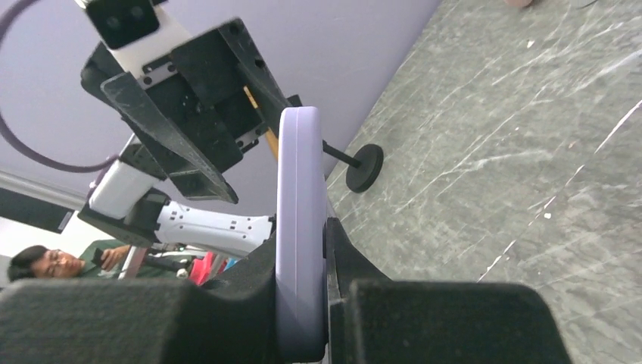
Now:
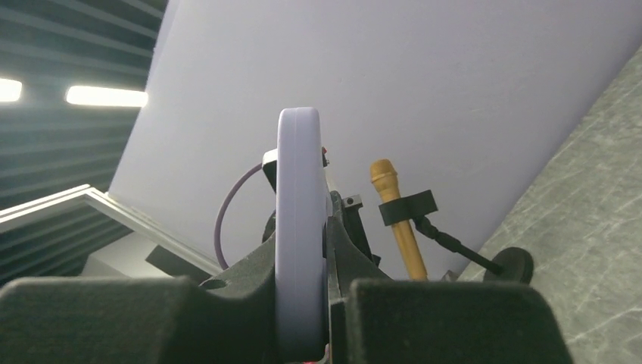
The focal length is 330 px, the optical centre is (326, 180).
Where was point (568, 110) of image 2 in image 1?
[413, 23]
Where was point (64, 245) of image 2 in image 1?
out of view
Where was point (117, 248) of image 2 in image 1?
out of view
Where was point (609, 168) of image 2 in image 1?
[437, 72]
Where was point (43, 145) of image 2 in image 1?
out of view
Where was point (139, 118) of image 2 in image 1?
out of view
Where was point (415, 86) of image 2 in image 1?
out of view
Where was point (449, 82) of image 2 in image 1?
out of view
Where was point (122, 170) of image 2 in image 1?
out of view
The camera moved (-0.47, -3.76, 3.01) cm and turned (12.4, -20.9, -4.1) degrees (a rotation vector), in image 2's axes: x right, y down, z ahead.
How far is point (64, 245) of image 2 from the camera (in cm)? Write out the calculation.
Same point in image 1: out of view, so can't triangulate
Estimated depth: about 297.5 cm
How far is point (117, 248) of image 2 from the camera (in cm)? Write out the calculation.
Same point in image 1: out of view, so can't triangulate
Estimated depth: about 336.7 cm
